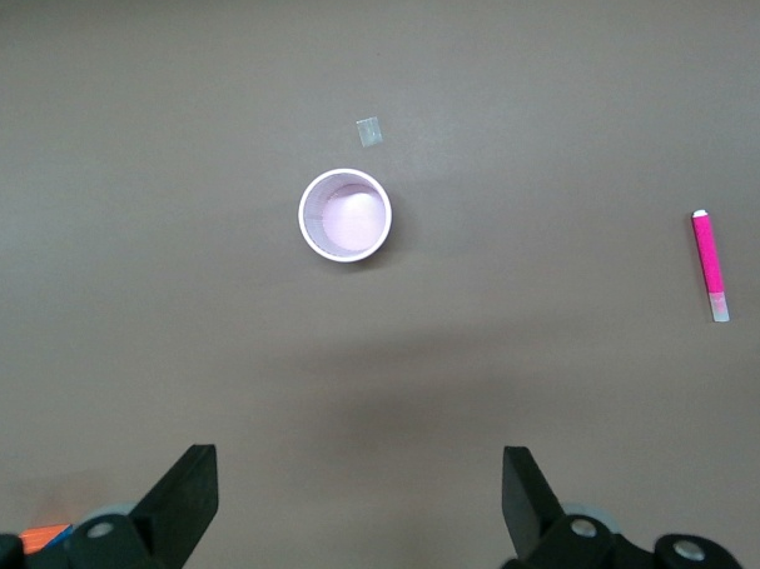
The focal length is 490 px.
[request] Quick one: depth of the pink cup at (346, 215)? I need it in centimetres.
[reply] Approx. 53.9 cm.
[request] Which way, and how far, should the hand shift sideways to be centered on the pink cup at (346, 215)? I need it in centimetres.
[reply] 4.1 cm left.
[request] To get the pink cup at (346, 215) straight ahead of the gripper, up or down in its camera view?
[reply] Up.
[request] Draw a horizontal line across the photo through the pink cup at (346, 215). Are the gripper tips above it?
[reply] No.
